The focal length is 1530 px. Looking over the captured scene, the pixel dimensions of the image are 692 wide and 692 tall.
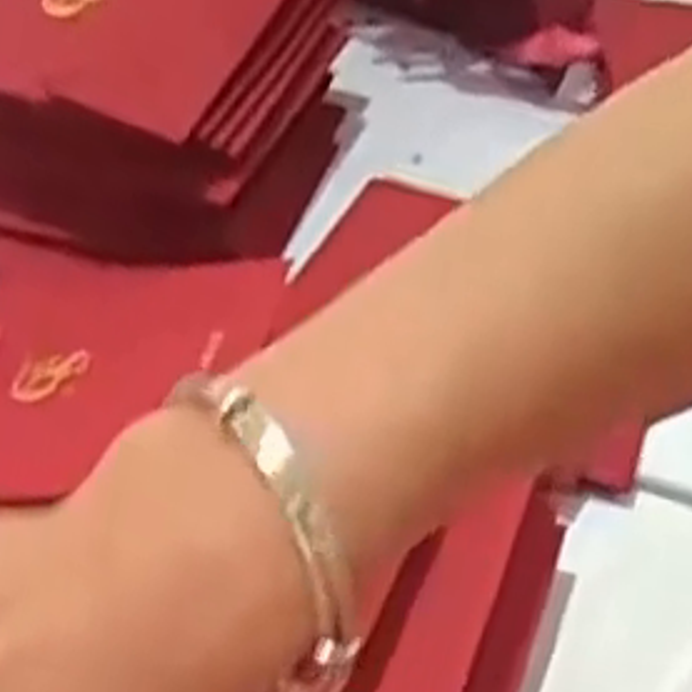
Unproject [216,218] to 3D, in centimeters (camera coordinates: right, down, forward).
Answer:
(-5.7, -5.5, 67.4)

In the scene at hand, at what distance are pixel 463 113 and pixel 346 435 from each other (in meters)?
0.557

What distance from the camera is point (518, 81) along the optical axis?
811mm

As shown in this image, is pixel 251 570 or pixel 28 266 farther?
pixel 28 266

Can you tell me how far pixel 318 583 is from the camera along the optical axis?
0.248 metres

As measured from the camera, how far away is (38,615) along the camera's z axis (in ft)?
0.801

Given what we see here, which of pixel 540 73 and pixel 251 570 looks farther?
pixel 540 73

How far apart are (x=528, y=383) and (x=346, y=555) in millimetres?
46

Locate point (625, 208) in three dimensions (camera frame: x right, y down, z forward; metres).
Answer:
(0.049, -0.024, 0.278)

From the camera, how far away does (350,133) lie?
0.768 m

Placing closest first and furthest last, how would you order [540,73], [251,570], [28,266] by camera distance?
[251,570] < [28,266] < [540,73]

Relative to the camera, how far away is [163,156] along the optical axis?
65.8 cm

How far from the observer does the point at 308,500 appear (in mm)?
251

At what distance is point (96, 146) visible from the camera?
668 millimetres

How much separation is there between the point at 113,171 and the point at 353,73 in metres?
0.185

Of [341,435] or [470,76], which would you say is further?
[470,76]

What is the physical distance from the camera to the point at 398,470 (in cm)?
25.8

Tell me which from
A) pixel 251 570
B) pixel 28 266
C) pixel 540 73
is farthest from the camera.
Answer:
pixel 540 73

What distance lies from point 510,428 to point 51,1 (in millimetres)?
509

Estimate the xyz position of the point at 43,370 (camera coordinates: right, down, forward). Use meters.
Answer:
(-0.120, 0.010, 0.603)

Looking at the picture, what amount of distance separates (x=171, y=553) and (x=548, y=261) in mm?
86

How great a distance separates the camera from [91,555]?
0.805ft

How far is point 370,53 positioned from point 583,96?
11.1cm
